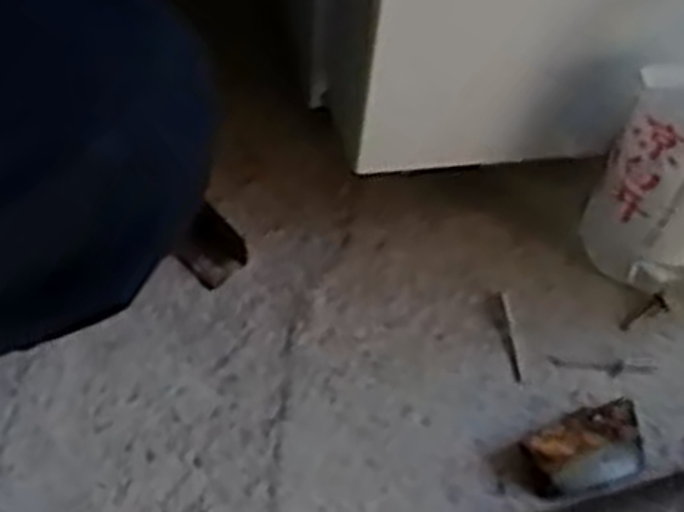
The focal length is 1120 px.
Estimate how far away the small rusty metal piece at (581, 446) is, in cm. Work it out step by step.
Opposite edges: (529, 463), (640, 433)
Real size ≈ 5.7 cm
Size in the image = √((640 - 529)² + (463 - 433)²) = 115 px
Depth = focal length × real size / size in the image = 1120 × 5.7 / 115 = 55.5 cm
